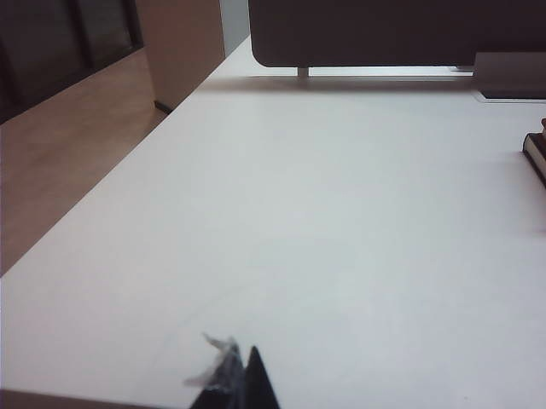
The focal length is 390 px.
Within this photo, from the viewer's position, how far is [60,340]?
0.272 metres

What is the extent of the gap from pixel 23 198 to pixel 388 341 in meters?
2.178

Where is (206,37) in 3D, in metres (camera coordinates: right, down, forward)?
(-0.391, -0.894, 2.069)

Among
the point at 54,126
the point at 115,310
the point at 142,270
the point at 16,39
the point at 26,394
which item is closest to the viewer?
the point at 26,394

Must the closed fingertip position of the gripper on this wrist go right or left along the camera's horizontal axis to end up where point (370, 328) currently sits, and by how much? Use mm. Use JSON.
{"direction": "right", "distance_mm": 71}

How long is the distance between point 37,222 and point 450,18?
1.822 metres

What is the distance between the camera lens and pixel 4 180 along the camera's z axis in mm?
2133

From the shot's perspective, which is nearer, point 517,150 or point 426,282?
point 426,282

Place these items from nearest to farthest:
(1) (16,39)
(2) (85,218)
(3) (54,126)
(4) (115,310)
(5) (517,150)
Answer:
(4) (115,310)
(2) (85,218)
(5) (517,150)
(3) (54,126)
(1) (16,39)

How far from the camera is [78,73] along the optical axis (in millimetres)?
3678

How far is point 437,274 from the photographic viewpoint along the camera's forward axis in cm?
30.8

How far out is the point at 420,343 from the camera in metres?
0.255

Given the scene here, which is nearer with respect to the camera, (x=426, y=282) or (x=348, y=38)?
(x=426, y=282)

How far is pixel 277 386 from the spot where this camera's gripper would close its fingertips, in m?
0.157

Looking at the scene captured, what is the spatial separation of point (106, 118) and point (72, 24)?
55.55 inches

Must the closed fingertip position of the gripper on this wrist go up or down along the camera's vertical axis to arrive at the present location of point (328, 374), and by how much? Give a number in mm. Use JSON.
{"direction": "down", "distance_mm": 66}

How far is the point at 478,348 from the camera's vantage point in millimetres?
250

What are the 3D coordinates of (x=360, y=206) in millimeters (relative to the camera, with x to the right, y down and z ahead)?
(81, 1, 394)

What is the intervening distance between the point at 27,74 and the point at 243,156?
3.484m

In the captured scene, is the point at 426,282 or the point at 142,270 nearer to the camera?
the point at 426,282

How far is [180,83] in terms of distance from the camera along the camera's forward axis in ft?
8.246

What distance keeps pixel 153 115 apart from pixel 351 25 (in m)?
2.439

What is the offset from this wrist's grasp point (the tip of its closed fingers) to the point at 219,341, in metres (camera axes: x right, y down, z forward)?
(-0.032, 0.055, 0.169)

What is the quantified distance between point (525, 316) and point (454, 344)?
6.1cm

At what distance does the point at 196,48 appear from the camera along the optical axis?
2182mm

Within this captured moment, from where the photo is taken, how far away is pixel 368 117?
1.966 feet

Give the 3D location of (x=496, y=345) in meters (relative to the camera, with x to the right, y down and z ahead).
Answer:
(0.140, 0.091, 0.252)
